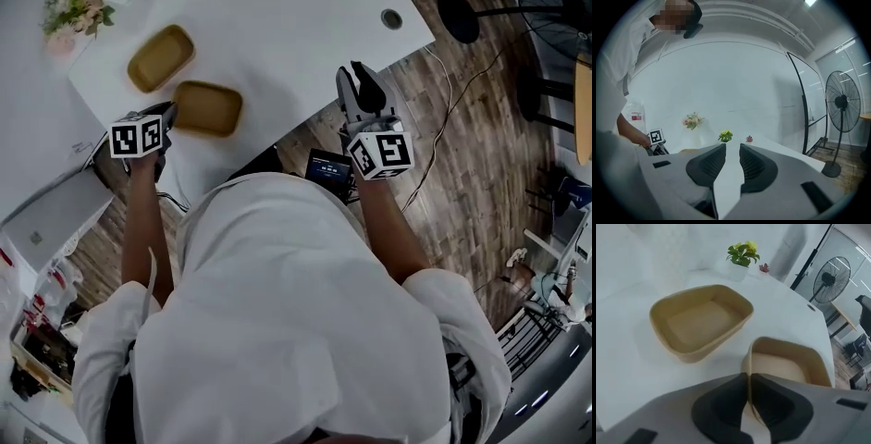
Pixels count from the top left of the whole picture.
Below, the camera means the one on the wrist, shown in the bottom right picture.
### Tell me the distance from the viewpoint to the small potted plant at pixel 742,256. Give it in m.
Its depth is about 0.28 m.

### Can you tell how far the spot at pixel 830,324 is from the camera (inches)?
Somewhere near 71 in.

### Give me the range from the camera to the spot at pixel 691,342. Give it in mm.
Roughly 189 mm.

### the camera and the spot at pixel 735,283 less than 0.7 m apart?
yes

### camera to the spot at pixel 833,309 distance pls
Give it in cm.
173 cm, roughly.

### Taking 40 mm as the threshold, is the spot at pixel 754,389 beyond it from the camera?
yes

